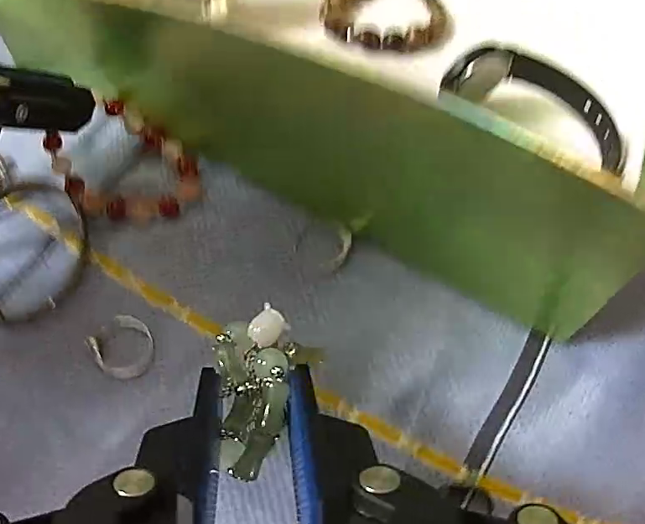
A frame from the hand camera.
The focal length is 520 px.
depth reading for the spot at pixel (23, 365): 15 cm
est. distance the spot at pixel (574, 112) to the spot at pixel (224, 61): 14 cm
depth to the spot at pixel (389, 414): 14 cm
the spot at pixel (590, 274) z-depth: 12 cm
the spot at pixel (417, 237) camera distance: 15 cm
